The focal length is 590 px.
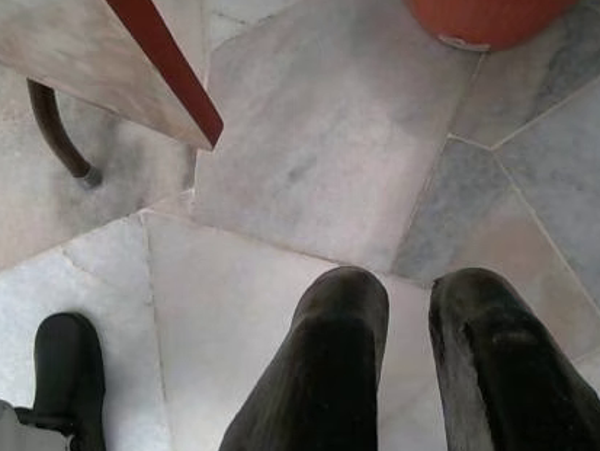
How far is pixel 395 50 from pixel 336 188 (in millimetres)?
177

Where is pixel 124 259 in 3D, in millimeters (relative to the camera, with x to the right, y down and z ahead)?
(-197, 40, 682)

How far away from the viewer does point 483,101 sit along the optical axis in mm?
663

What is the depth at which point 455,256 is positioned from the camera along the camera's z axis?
646 mm

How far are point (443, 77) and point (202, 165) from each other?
11.64 inches

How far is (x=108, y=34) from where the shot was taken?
10.18 inches

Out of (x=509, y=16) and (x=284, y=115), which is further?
(x=284, y=115)

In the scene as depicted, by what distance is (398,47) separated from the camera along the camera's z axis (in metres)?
0.681

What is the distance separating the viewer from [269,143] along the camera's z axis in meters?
0.682

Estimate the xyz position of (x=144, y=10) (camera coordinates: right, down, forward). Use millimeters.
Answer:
(-64, -89, 255)

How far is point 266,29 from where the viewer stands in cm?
69.7

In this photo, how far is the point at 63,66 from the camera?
0.336m

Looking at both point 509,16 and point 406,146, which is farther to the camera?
point 406,146

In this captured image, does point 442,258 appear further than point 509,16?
Yes

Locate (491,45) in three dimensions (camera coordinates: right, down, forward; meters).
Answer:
(0.216, -0.202, 0.646)

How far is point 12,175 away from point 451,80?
515 mm

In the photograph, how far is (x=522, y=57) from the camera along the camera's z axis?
2.177 feet

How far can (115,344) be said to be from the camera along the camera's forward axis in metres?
0.674

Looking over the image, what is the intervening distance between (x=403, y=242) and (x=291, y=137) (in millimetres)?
176

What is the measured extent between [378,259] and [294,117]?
0.190 meters

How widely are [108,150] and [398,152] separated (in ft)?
1.091
